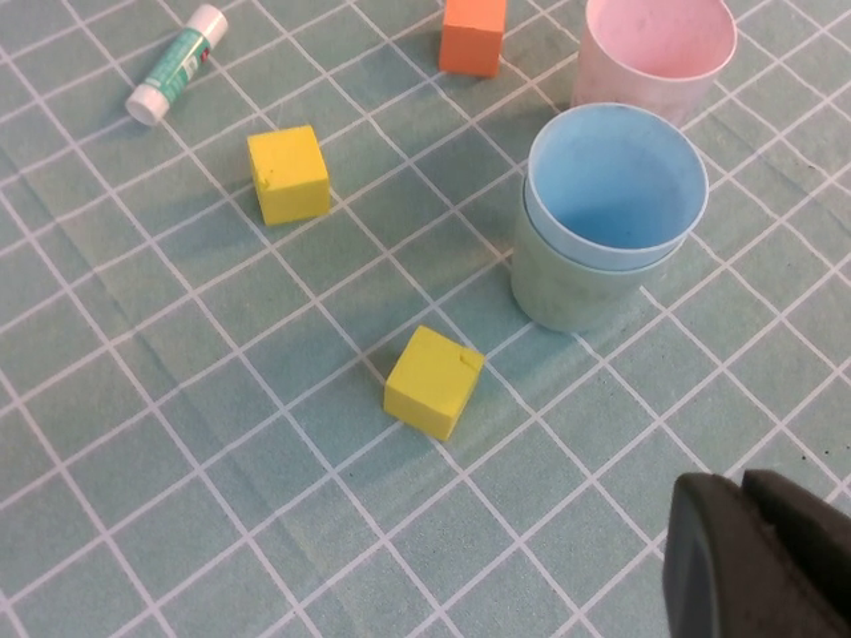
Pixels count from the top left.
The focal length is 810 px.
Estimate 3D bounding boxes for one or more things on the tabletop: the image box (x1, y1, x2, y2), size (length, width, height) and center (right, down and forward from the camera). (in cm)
- yellow cube: [384, 326, 485, 441], [3.8, 3.6, 3.7], [0.3, 3.4, 38.7] cm
- light green cup: [511, 198, 679, 332], [6.9, 2.5, 7.5], [7.0, -1.3, 39.4] cm
- yellow cube: [247, 125, 331, 225], [3.7, 3.5, 3.8], [-7.3, -7.4, 43.4] cm

